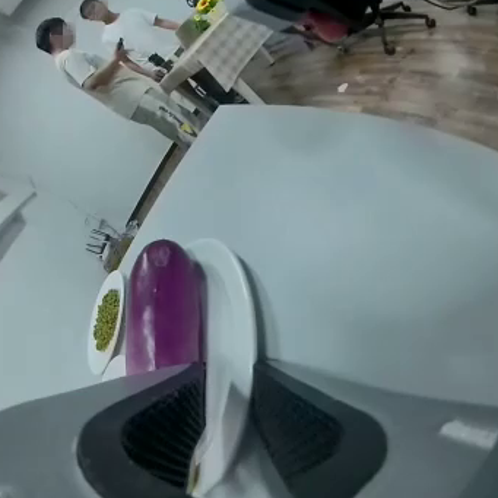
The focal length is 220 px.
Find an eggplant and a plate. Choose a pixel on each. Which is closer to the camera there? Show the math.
Eggplant: pixel (164, 308), depth ~ 12.0 cm
Plate: pixel (98, 361), depth ~ 26.3 cm
Depths: 12.0 < 26.3
Answer: eggplant
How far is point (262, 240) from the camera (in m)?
0.15
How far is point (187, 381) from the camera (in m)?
0.07
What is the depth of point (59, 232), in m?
2.16
